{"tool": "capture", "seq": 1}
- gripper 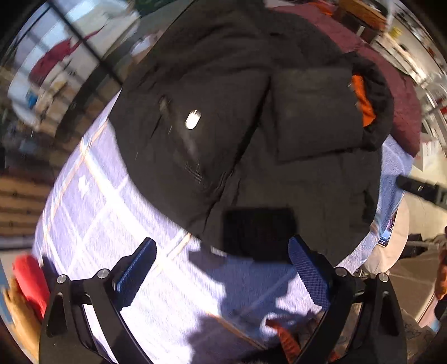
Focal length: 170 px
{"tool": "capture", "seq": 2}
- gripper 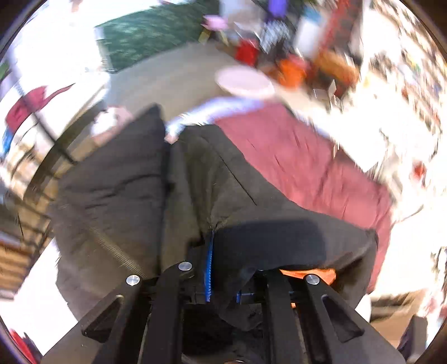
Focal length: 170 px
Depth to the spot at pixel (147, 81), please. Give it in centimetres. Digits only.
135
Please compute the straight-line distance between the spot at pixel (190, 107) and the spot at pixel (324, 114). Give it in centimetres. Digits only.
187
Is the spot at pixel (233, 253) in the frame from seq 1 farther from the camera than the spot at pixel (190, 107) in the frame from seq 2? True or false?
False
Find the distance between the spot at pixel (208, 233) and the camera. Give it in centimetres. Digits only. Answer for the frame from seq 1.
25
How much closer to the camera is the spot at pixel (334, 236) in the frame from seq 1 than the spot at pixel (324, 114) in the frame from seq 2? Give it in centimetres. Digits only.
172
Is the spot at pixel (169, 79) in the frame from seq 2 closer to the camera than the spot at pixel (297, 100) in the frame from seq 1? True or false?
False
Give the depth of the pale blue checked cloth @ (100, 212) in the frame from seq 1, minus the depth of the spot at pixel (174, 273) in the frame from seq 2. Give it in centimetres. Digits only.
23
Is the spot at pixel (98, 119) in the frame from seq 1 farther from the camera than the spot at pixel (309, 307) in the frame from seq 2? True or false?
True
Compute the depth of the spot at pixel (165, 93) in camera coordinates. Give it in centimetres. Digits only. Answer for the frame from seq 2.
126
